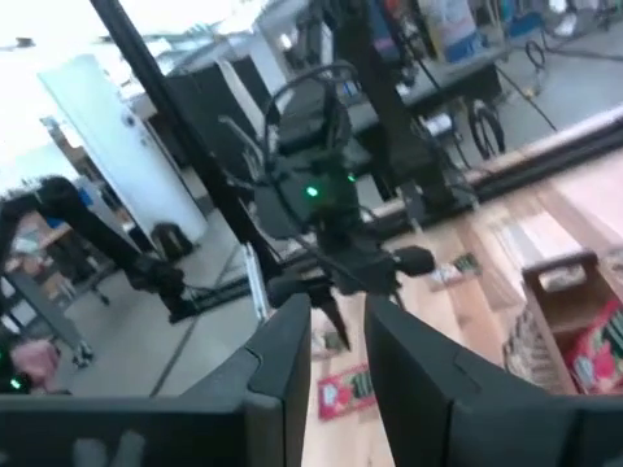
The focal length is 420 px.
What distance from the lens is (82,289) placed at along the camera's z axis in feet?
13.916

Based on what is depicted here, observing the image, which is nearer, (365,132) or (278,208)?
(278,208)

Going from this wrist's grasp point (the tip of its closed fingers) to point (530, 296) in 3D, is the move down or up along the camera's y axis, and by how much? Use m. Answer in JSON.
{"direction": "down", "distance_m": 0.046}

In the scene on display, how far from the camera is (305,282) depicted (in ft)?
1.540

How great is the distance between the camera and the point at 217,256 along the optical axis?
12.603 feet

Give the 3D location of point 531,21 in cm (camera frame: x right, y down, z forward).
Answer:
(235.3, -227.6, 457.5)

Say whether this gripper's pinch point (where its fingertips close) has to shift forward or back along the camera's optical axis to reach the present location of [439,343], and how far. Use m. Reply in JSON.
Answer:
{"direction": "back", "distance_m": 0.031}

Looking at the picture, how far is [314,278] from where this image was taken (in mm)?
476

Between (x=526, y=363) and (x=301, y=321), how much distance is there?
42.0 centimetres

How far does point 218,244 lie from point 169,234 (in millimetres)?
545

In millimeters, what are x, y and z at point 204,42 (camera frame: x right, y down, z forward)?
(-1208, -2151, 4683)

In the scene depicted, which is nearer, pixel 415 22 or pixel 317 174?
pixel 317 174

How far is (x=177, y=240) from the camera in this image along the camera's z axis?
14.051ft

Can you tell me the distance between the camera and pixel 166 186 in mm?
4266

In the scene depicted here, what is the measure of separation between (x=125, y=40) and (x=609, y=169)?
2.642ft

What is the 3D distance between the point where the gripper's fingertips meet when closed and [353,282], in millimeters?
309

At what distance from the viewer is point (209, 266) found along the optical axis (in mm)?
3708

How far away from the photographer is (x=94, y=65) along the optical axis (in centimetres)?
390.1

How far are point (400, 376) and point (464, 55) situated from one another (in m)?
1.191

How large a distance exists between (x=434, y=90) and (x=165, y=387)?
7.309 feet

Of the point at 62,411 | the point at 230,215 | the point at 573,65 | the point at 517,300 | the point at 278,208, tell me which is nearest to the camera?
the point at 62,411

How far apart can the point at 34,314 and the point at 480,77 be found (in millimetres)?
3713

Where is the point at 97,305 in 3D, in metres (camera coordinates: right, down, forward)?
(-2.404, 0.809, 4.625)

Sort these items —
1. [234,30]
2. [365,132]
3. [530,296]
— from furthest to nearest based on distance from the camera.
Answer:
1. [234,30]
2. [365,132]
3. [530,296]

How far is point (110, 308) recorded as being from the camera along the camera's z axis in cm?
430.9

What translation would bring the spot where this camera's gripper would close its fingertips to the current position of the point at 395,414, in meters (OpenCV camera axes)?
(0.010, 0.017, -0.025)

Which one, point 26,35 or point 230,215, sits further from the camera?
point 26,35
